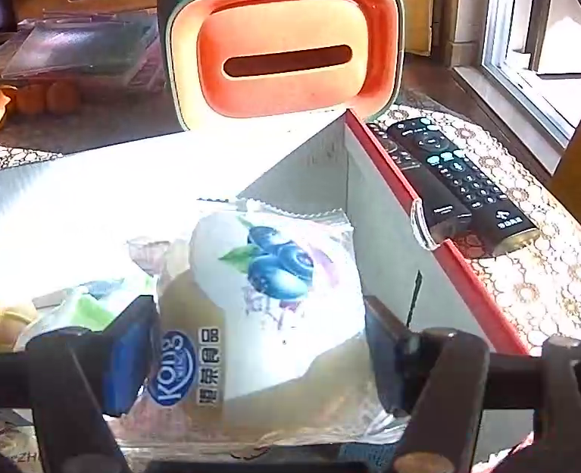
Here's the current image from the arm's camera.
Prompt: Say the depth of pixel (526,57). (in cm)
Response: 162.4

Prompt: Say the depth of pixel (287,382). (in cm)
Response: 11.4

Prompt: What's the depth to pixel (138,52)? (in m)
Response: 0.541

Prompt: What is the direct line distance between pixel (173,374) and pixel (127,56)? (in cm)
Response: 48.7

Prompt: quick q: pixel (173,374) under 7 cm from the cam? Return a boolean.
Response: false

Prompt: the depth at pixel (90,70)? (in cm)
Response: 52.3

